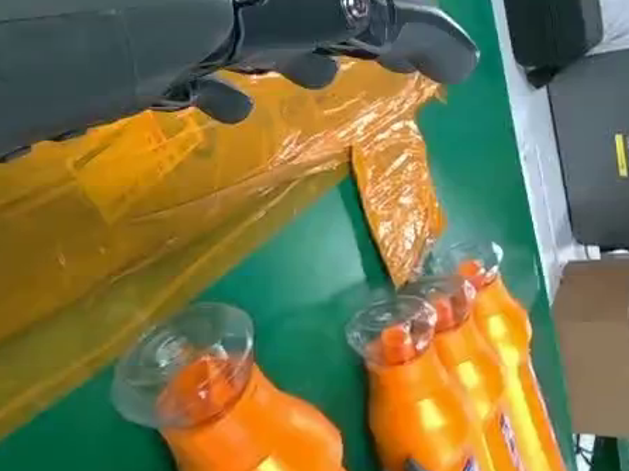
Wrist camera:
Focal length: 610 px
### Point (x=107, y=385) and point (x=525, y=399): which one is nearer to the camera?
point (x=107, y=385)

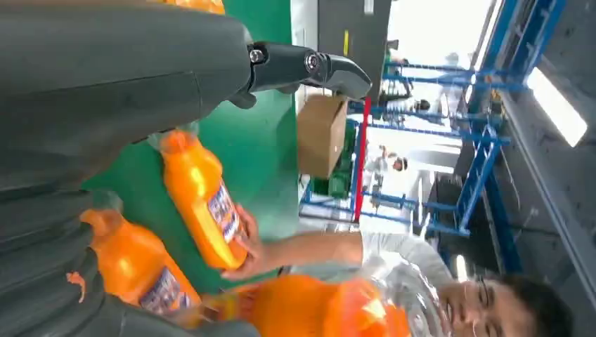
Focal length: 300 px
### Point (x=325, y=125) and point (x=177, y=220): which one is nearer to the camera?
point (x=177, y=220)

